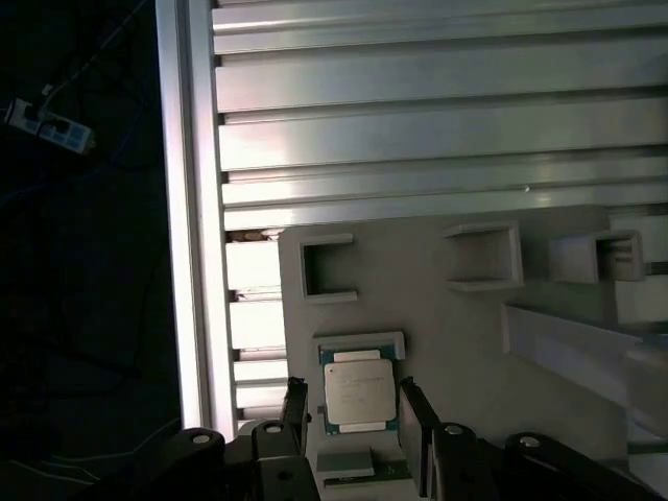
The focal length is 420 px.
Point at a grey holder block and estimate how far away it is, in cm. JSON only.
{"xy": [487, 253], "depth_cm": 26.8}
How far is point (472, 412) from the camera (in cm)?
27.0
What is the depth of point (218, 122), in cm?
28.1
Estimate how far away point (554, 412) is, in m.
0.269
